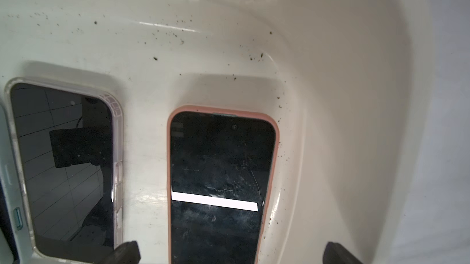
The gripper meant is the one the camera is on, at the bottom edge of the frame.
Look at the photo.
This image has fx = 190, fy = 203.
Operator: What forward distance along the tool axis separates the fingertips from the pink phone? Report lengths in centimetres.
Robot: 5.1
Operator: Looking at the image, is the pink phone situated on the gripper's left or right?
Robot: left
